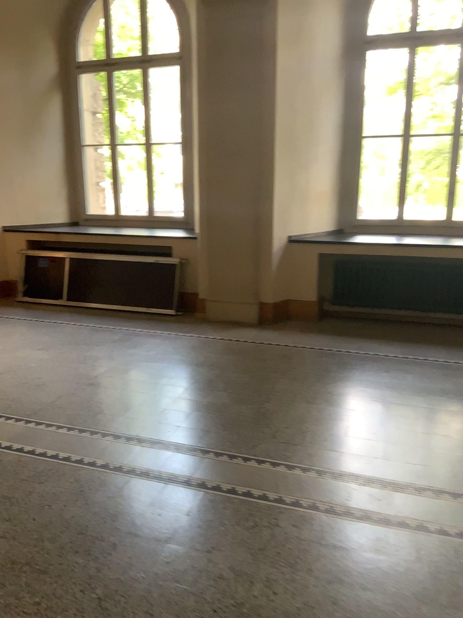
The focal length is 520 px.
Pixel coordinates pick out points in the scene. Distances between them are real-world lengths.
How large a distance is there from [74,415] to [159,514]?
1.24 m

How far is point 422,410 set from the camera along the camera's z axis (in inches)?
135

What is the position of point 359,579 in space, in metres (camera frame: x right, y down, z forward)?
(0.49, 1.06, 1.98)

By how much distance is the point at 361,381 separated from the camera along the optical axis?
155 inches

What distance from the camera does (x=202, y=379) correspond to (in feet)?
13.1

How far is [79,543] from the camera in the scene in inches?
84.8

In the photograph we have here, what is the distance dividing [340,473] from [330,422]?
593 millimetres

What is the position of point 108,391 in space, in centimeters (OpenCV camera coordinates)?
(-89, 65, 375)

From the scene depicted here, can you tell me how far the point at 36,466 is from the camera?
108 inches

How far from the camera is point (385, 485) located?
258 cm

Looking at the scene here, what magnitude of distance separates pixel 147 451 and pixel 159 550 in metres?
0.83

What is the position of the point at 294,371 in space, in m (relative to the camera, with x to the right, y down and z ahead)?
(0.51, 0.56, 4.16)

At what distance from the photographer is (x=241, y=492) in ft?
8.27

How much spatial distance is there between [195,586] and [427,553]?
37.4 inches

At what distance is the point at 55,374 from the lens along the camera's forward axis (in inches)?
160

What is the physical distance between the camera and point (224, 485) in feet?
8.47

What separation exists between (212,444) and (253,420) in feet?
1.33

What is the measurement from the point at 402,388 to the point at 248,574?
2.20 metres
